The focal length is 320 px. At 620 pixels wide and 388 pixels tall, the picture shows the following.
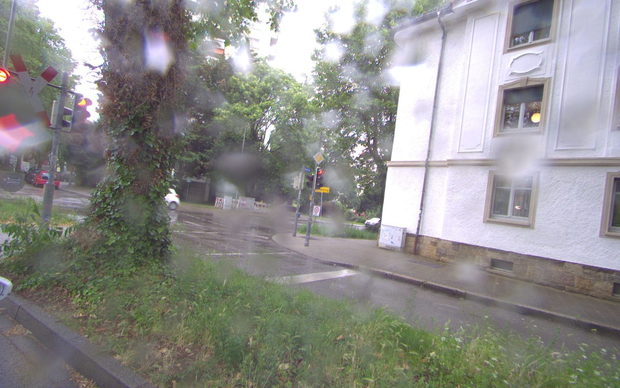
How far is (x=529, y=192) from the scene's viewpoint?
1106 cm

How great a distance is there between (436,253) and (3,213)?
1412 centimetres

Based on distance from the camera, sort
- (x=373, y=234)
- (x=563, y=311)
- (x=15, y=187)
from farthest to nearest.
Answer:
(x=373, y=234) → (x=15, y=187) → (x=563, y=311)

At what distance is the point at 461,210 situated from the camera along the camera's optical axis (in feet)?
39.7

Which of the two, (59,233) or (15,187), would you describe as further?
(15,187)

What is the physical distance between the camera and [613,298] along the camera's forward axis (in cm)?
879

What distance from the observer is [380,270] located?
9.31 meters

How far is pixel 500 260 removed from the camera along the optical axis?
11.0 m

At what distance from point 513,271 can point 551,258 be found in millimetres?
1184

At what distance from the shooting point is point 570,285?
948 centimetres

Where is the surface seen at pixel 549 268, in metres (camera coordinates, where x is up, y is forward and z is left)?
(-1.96, 9.89, -7.40)

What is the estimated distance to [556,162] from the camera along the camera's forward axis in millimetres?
10024

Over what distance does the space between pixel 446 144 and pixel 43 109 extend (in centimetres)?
1284

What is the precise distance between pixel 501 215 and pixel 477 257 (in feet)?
5.69

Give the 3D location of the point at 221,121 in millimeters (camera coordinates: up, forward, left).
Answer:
(7853, 32070, 9067)

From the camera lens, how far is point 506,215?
11.4 m

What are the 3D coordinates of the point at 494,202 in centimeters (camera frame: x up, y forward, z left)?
(2, 1149, -661)

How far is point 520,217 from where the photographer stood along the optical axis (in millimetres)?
10964

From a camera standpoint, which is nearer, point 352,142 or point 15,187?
point 15,187

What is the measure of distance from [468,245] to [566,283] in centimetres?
299

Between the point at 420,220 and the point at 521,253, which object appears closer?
the point at 521,253

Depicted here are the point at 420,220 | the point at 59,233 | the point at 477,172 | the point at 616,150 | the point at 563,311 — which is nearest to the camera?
the point at 563,311

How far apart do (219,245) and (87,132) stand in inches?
176
